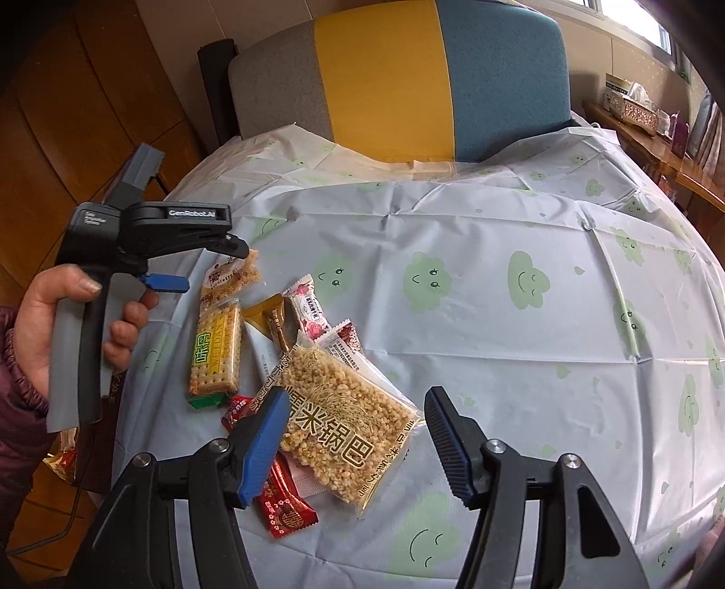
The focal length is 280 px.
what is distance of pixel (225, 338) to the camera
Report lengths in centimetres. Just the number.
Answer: 23.2
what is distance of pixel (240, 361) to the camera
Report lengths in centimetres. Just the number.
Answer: 23.7
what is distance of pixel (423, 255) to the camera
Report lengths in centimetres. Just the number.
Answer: 26.5
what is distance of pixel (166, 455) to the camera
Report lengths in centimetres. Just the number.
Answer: 19.5
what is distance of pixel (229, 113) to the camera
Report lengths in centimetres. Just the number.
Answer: 81.6
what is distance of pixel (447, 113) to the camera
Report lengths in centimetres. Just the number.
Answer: 60.6
